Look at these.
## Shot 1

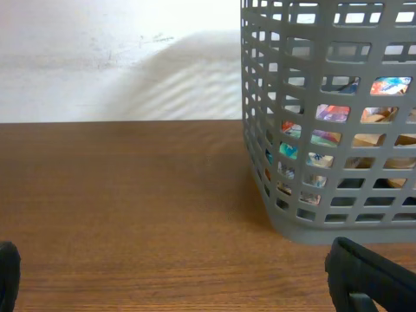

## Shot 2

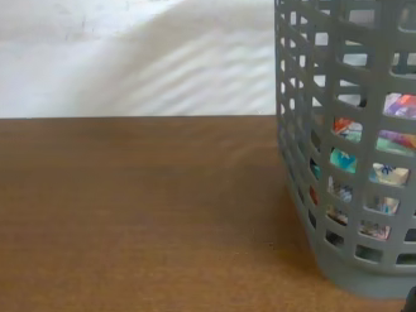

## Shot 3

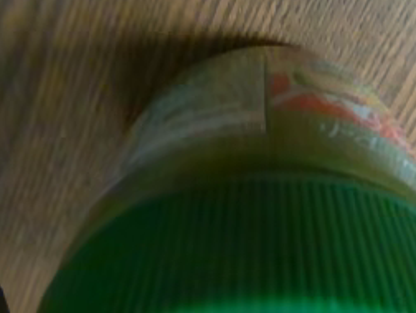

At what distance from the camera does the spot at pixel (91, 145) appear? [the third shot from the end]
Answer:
51.1 cm
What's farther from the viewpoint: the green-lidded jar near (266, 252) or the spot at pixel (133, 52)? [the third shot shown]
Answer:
The spot at pixel (133, 52)
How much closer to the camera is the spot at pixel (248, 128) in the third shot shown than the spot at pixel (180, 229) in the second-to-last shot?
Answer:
31.1 cm
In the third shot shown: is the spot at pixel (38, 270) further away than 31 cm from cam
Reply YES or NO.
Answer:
NO
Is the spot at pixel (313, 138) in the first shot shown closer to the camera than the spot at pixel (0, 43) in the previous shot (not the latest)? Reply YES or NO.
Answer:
YES
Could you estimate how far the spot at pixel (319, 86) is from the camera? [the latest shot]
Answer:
9.3 cm
